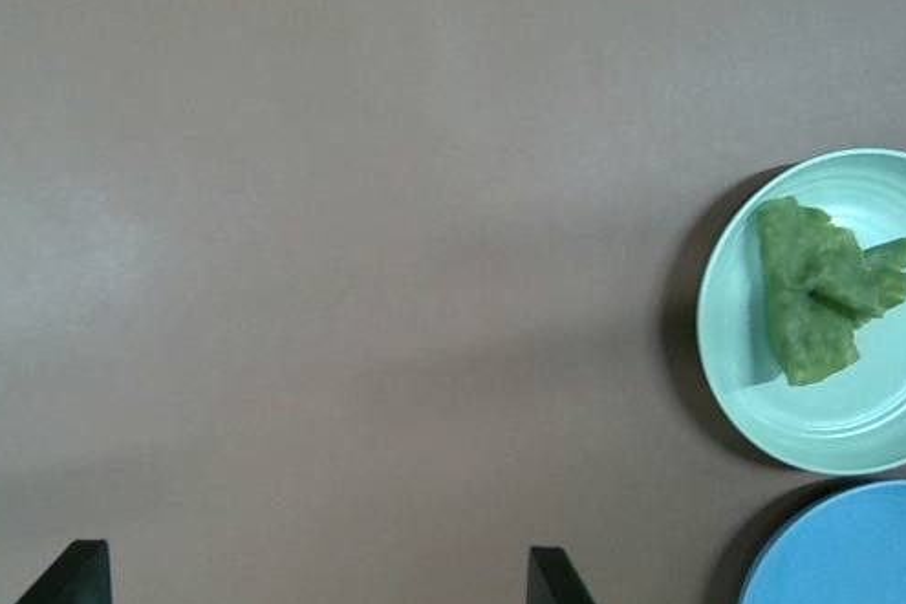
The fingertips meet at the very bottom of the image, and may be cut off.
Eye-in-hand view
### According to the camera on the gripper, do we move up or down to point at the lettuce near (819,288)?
up

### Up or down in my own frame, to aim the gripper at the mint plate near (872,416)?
down

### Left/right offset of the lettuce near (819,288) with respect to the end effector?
right 11.1 inches

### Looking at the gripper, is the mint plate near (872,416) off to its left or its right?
right

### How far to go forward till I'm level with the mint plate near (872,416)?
11.1 inches

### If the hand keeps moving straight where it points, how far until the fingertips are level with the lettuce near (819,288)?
10.4 inches

